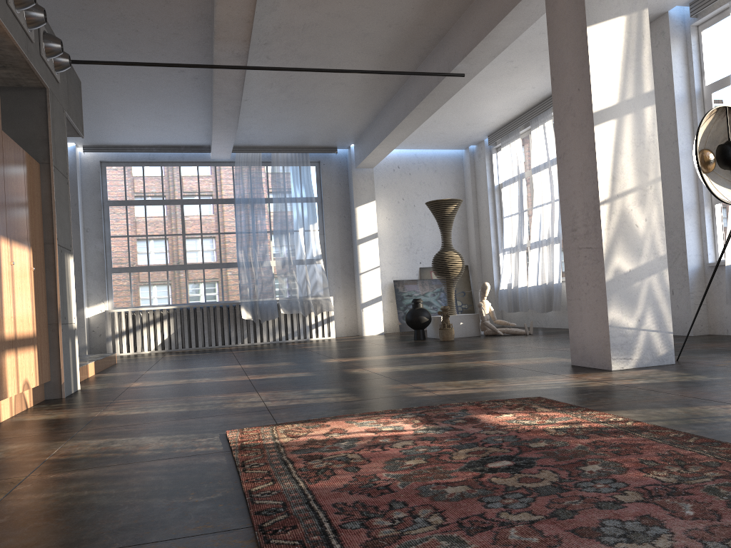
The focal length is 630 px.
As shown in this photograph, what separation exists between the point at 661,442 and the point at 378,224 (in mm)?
11436

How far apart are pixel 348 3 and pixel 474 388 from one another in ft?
15.6

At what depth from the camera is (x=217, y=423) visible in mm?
3667

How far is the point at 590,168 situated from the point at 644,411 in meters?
2.42

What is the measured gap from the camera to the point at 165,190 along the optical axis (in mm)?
12477

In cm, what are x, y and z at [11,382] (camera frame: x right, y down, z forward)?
(-264, 65, 439)

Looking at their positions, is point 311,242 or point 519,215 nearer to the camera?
point 519,215

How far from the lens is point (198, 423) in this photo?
3.71m

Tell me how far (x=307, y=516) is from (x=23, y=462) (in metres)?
1.83

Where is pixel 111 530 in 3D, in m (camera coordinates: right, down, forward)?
(-0.85, 0.73, 1.90)

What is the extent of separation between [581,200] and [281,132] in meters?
7.90

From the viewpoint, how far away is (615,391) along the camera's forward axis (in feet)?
12.7

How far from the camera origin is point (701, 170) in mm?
4442

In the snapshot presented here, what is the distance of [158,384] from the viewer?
6101mm

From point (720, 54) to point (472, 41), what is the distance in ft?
9.67

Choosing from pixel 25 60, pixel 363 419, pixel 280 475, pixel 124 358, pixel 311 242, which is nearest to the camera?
pixel 280 475

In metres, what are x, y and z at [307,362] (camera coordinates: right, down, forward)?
(-1.00, 0.88, 7.43)

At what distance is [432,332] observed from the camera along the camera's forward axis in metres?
10.8

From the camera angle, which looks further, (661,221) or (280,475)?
(661,221)

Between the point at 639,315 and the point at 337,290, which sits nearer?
the point at 639,315

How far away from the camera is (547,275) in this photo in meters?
11.0

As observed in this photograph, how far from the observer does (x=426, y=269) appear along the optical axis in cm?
1393

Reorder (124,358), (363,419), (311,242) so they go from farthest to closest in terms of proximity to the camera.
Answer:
(311,242), (124,358), (363,419)
